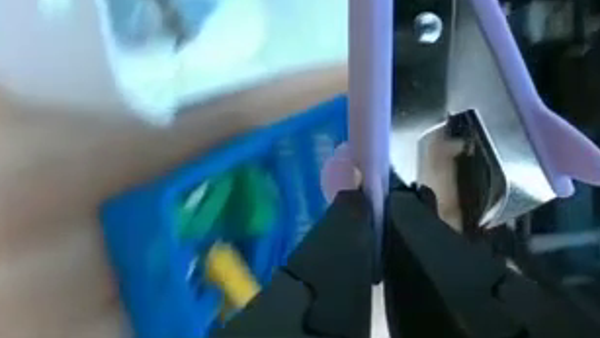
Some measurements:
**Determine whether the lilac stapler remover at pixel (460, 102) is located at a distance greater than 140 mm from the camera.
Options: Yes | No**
No

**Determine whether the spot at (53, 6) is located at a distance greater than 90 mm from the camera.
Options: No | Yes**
Yes

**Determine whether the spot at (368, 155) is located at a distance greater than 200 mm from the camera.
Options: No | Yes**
No

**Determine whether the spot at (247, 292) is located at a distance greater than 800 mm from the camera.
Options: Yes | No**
No

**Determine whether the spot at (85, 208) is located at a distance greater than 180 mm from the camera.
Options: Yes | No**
Yes

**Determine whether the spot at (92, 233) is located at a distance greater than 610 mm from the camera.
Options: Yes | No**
No

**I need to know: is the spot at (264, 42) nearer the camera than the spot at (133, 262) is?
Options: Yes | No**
No

